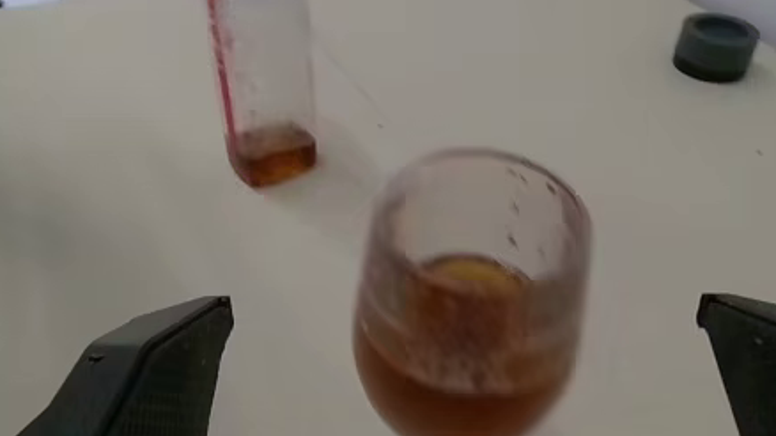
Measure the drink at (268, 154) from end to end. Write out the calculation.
Physical size ~ 5.5 cm
Opposite edges: (233, 165), (313, 142)
Size in pixels = sqrt((313 - 233)**2 + (165 - 142)**2) = 83 px
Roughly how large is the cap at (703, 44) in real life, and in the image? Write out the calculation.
Physical size ~ 6.0 cm
Opposite edges: (678, 37), (750, 58)
Size in pixels = sqrt((750 - 678)**2 + (58 - 37)**2) = 75 px
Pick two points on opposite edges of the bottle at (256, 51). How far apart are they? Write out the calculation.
Physical size ~ 5.9 cm
Opposite edges: (217, 57), (308, 45)
Size in pixels = sqrt((308 - 217)**2 + (57 - 45)**2) = 92 px
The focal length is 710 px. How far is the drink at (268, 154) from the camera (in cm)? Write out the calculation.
Depth = focal length * physical size / size in pixels = 710 * 5.5 / 83 = 47.0 cm
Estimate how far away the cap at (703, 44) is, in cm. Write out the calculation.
Depth = focal length * physical size / size in pixels = 710 * 6.0 / 75 = 56.8 cm
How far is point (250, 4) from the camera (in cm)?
40.2
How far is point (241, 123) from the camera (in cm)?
44.3
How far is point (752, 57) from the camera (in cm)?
58.7
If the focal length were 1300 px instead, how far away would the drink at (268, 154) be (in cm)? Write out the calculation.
Depth = focal length * physical size / size in pixels = 1300 * 5.5 / 83 = 86.1 cm
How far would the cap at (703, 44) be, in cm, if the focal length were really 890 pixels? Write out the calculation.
Depth = focal length * physical size / size in pixels = 890 * 6.0 / 75 = 71.2 cm
